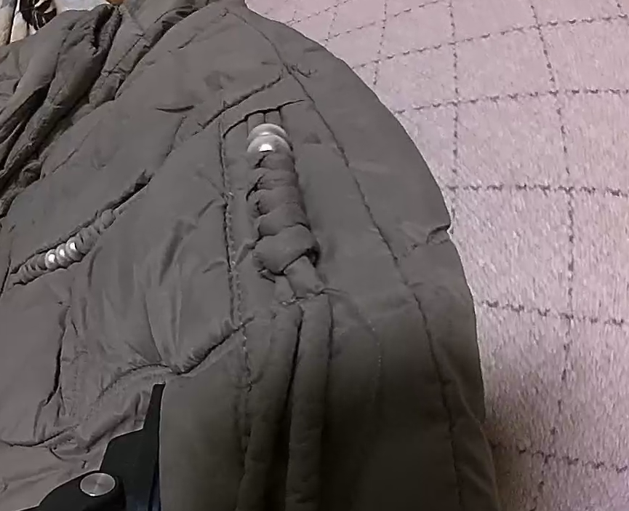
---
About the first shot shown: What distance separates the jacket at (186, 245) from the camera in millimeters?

Approximately 107 mm.

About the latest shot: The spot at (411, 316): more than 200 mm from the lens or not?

no

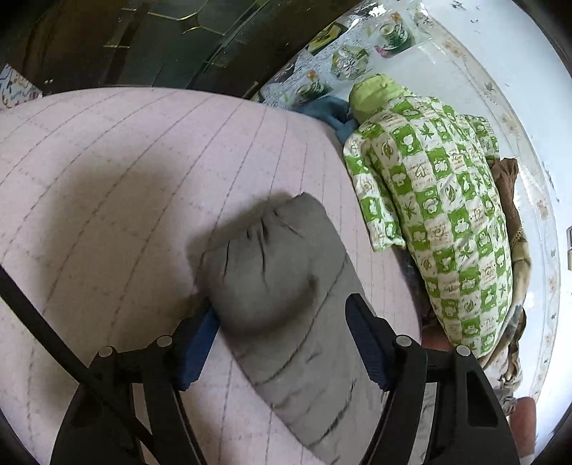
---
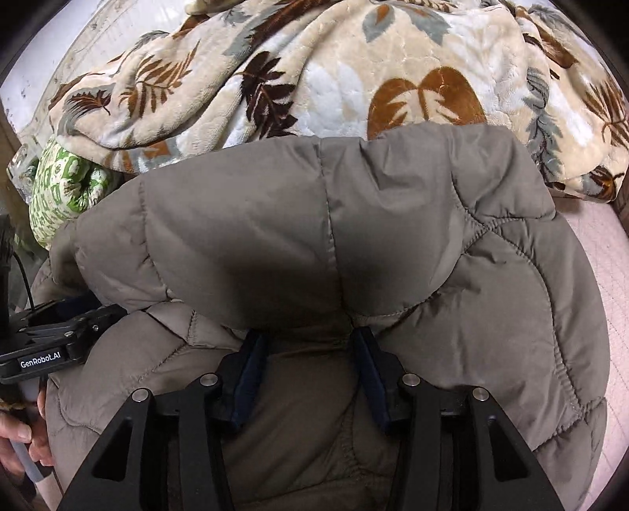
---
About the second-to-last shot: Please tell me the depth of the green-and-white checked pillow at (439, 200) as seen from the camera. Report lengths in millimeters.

It's about 260 mm away.

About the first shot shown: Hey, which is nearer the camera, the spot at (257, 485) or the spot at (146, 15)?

It's the spot at (257, 485).

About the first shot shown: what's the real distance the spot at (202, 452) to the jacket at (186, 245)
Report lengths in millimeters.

That's roughly 53 mm.

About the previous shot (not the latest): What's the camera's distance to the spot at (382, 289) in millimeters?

Depth: 278 mm.

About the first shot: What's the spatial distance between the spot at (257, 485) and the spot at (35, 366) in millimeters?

124 mm

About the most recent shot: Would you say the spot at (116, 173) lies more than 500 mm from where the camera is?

no

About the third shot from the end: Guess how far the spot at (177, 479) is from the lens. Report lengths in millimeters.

Around 69 mm.

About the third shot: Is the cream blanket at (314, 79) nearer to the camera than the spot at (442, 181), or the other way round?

That would be the spot at (442, 181).

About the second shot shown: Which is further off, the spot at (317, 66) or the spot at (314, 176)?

The spot at (317, 66) is deeper.

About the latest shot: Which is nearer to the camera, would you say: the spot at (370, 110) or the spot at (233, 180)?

The spot at (233, 180) is closer to the camera.

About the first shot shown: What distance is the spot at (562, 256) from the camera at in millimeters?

Approximately 101 mm.

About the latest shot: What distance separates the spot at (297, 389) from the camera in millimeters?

Estimated at 97 mm.

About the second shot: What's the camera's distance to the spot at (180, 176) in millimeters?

The depth is 130 mm.

